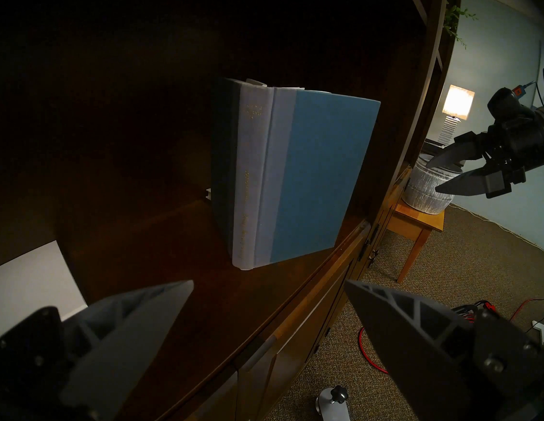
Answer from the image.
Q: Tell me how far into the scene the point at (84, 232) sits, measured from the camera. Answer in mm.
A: 322 millimeters
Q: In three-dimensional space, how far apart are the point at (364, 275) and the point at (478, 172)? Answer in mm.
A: 1327 millimeters
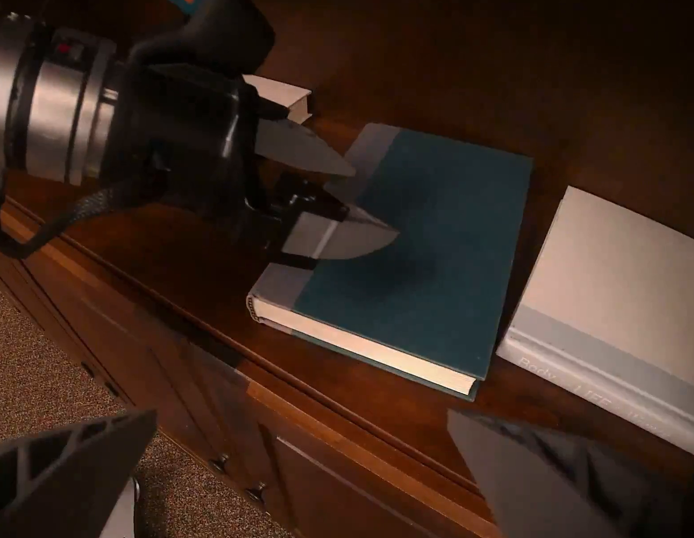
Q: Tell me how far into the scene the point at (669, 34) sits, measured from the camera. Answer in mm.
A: 279 millimeters
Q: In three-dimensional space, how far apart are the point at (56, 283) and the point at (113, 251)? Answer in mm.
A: 149 millimeters
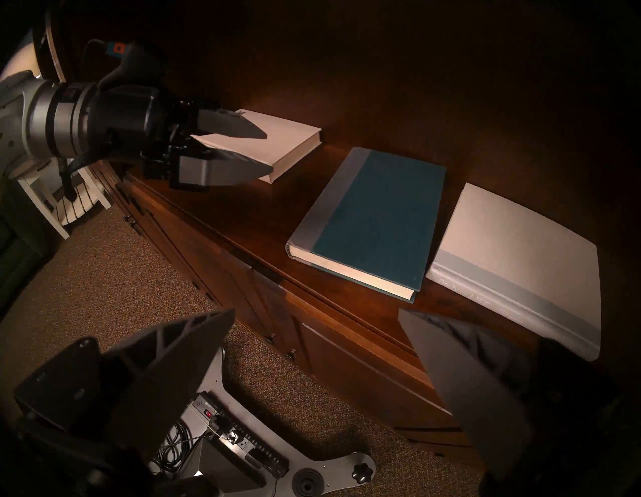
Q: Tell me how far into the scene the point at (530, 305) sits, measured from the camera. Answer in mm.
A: 238 millimeters
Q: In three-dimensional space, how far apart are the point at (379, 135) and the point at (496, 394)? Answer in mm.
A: 425 millimeters
